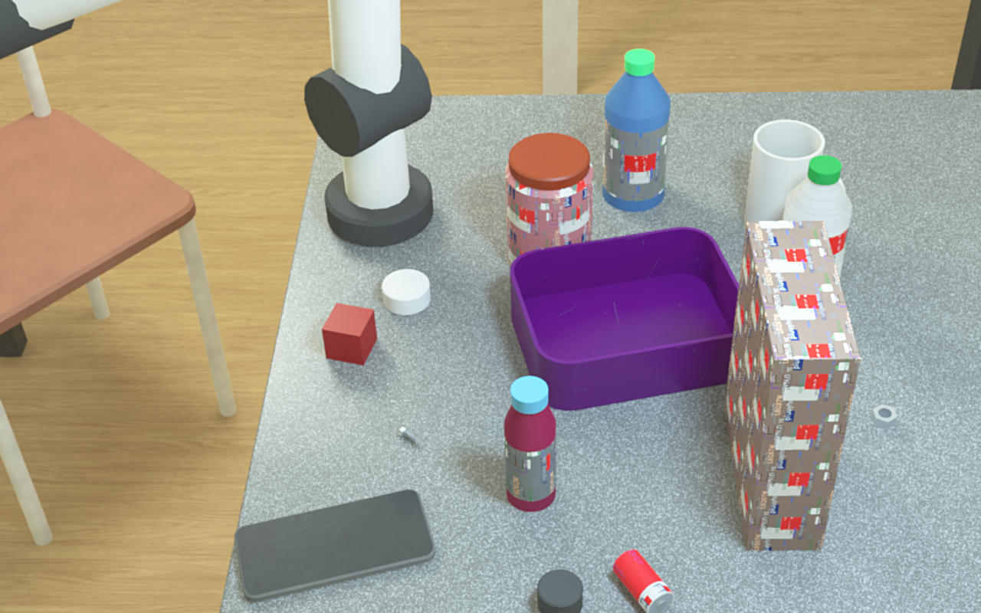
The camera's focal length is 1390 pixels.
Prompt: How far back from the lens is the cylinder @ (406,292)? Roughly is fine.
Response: around 137cm

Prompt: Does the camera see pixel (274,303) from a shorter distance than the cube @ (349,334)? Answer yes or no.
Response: no

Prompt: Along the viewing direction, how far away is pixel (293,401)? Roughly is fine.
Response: around 130cm

